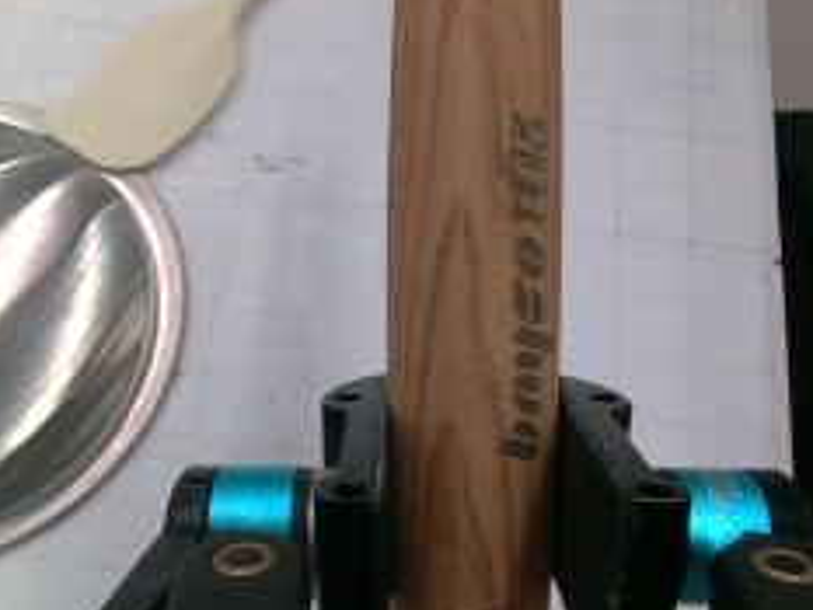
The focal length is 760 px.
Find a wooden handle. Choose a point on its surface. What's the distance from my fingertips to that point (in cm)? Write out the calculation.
Where the fingertips would meet: pixel (464, 446), depth ≈ 11.2 cm
Wooden handle: pixel (472, 130), depth ≈ 8.6 cm
Forward = object depth − fingertip depth = 8.6 − 11.2 = -2.6 cm
Right of the fingertips ≈ -0.1 cm
Down from the fingertips ≈ -3.8 cm
Distance = √(forward² + right² + down²) = √((-2.6)² + (-0.1)² + (-3.8)²) = 4.6 cm
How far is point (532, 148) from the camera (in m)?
0.088
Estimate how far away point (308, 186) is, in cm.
23.6
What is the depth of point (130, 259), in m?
0.223
